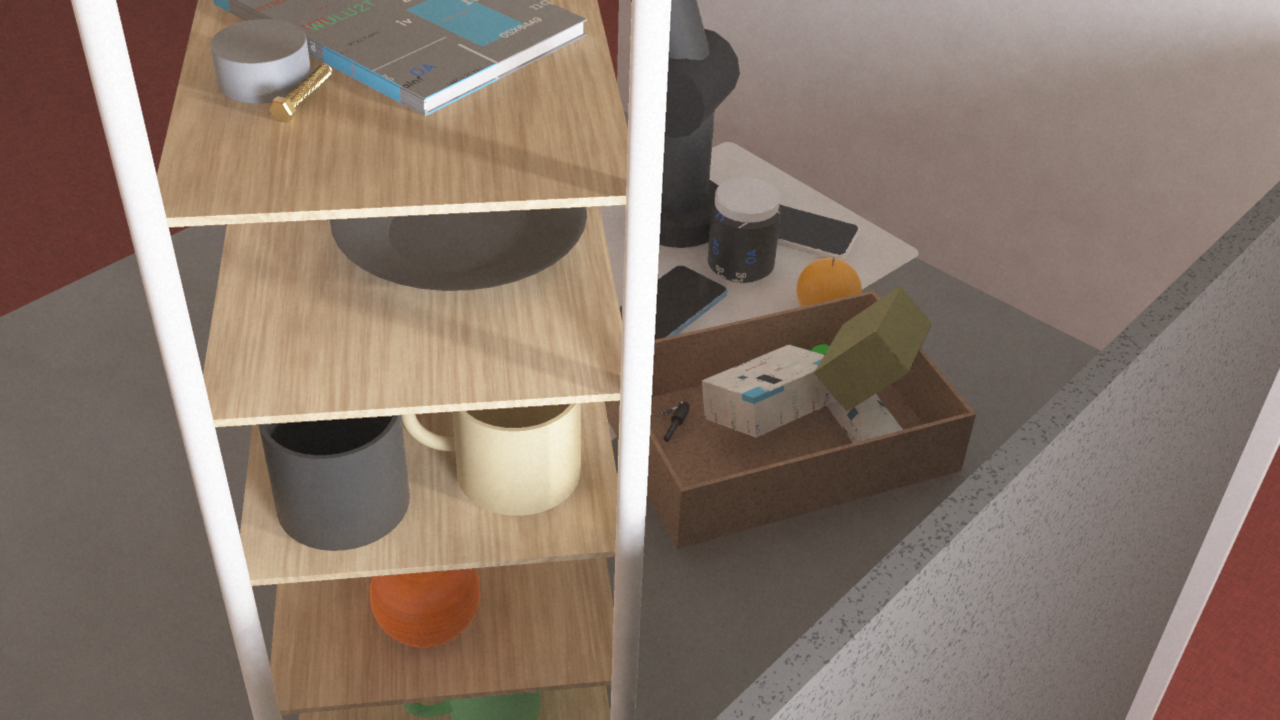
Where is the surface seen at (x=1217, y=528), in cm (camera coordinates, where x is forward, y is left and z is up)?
(174.2, -72.5, -21.2)

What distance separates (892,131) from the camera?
1.798 metres

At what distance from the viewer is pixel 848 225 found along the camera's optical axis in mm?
1646

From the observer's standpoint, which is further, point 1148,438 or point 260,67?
point 1148,438

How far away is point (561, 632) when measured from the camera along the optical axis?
1010mm

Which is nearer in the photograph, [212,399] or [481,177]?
[481,177]

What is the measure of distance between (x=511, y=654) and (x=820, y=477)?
395mm

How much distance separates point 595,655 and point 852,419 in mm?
450

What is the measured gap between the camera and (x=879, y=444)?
4.187ft

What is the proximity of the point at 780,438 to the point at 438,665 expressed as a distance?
50.0cm

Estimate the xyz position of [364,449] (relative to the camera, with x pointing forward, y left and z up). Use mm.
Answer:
(837, 166, -54)

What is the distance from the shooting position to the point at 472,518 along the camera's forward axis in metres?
0.908

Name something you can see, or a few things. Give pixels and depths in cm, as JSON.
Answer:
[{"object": "block", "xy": [873, 349], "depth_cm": 126.4}, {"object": "cylinder", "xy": [260, 60], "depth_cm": 75.7}]

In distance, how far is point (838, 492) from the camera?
1.299m

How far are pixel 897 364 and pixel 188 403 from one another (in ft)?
2.296

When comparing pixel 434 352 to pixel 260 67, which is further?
pixel 434 352

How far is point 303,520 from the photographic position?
2.851 feet

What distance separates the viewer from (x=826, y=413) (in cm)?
140.2
